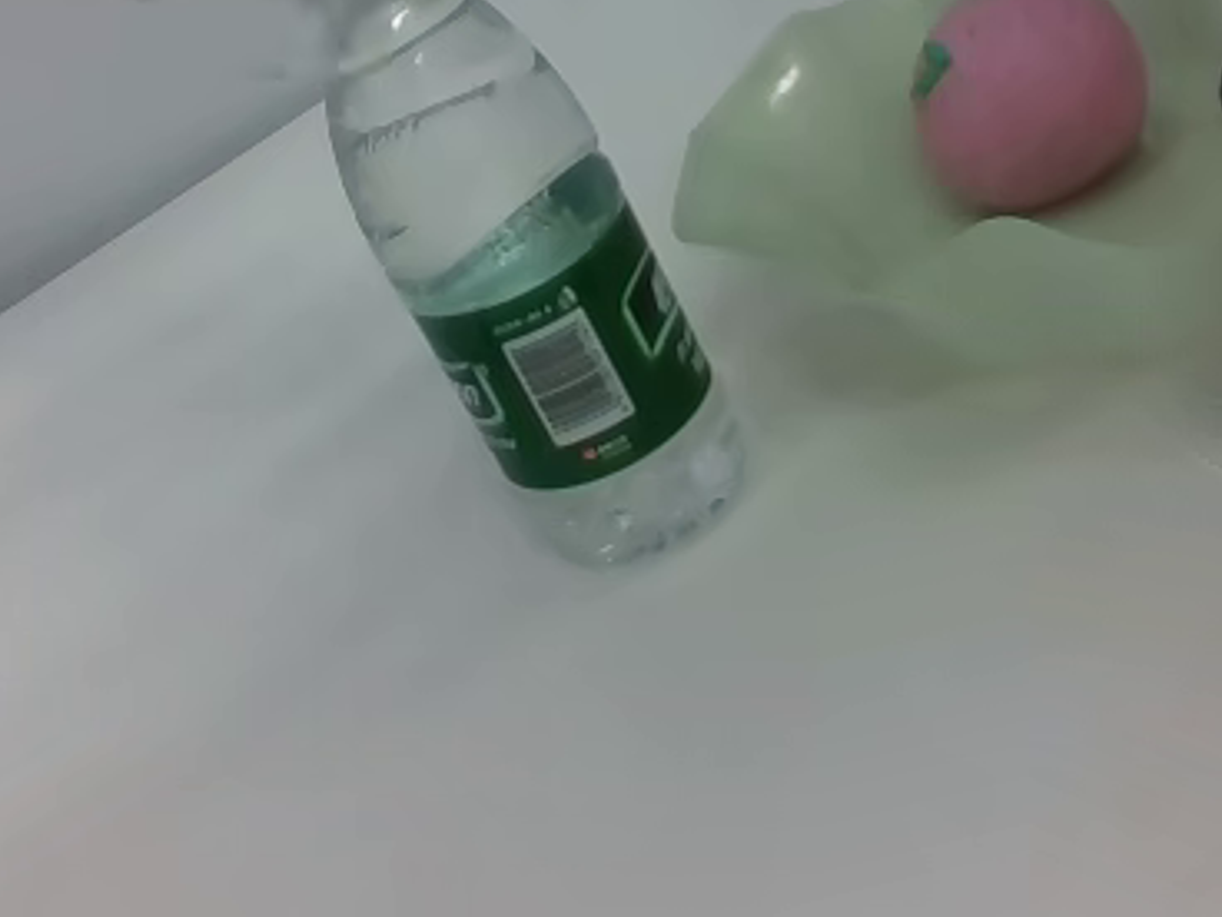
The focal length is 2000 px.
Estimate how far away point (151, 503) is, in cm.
65.5
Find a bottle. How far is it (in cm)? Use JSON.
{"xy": [506, 237], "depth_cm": 45.8}
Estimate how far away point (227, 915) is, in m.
0.453
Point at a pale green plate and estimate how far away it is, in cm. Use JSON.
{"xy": [798, 174], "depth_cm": 57.8}
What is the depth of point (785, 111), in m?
0.588
